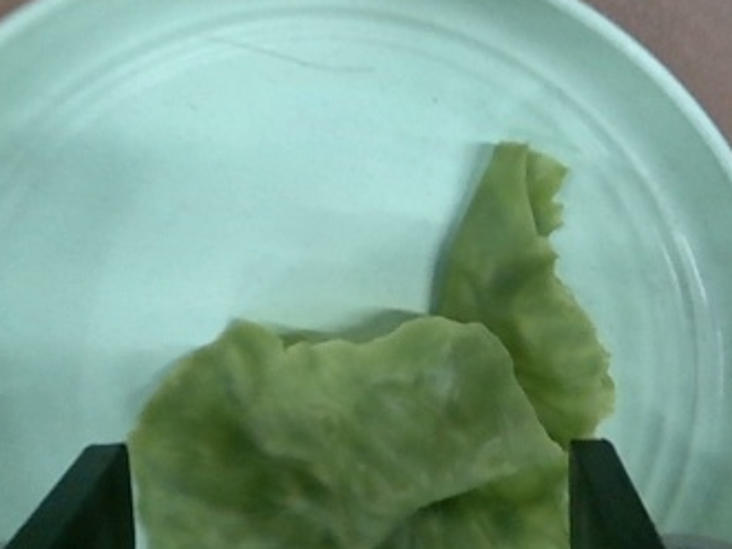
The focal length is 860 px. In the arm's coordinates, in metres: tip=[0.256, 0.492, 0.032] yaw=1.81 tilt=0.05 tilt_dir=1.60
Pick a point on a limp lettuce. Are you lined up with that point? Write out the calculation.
Limp lettuce: at (350, 501)
Going straight down, the gripper lands at: (352, 403)
Gap right in the picture ≈ -0.001 m
Gap up in the picture ≈ -0.021 m
Picture right, in the arm's axes = (cos(yaw), sin(yaw)) = (cos(1.81), sin(1.81)) = (-0.237, 0.972)
Picture up, in the arm's axes = (-sin(yaw), cos(yaw)) = (-0.972, -0.237)
Move = gap right × picture right + gap up × picture up = -0.001 × (-0.237, 0.972) + (-0.021) × (-0.972, -0.237) = (0.021, 0.004) m
New position = tip + move = (0.256, 0.492) + (0.021, 0.004) = (0.277, 0.496) m
Distance to move = √(0.021² + 0.004²) = 0.021 m
Lined up (within 0.02 m)? 0.021 ≥ 0.02, so no
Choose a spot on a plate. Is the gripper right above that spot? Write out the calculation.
Plate: at (242, 122)
Going straight down, the gripper lands at: (352, 403)
Gap right in the picture ≈ -0.023 m
Gap up in the picture ≈ 0.061 m
Picture right, in the arm's axes = (cos(yaw), sin(yaw)) = (cos(1.81), sin(1.81)) = (-0.237, 0.972)
Picture up, in the arm's axes = (-sin(yaw), cos(yaw)) = (-0.972, -0.237)
Move = gap right × picture right + gap up × picture up = -0.023 × (-0.237, 0.972) + 0.061 × (-0.972, -0.237) = (-0.054, -0.037) m
New position = tip + move = (0.256, 0.492) + (-0.054, -0.037) = (0.202, 0.455) m
Distance to move = √((-0.054)² + (-0.037)²) = 0.065 m
Lined up (within 0.02 m)? 0.065 ≥ 0.02, so no
